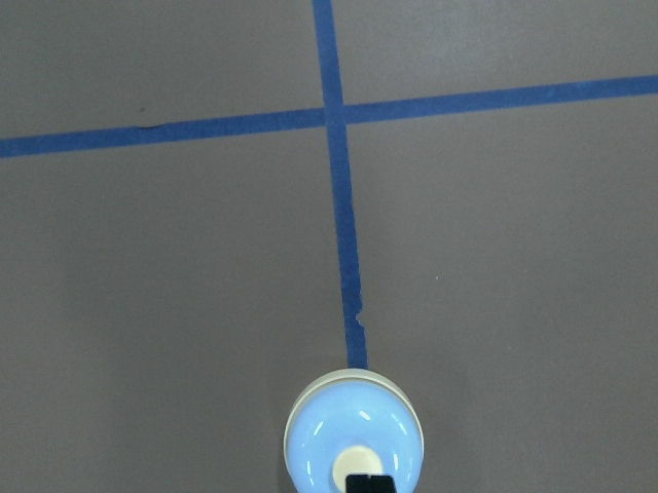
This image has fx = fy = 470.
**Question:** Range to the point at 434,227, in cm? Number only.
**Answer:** 23.5

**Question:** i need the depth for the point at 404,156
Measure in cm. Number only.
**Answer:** 23.8

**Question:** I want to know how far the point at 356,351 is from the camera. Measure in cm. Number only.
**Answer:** 23.3

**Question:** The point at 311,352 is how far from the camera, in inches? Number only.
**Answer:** 9.2

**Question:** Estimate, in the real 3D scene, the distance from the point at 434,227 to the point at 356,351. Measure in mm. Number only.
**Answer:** 73

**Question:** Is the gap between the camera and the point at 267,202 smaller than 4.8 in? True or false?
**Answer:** false

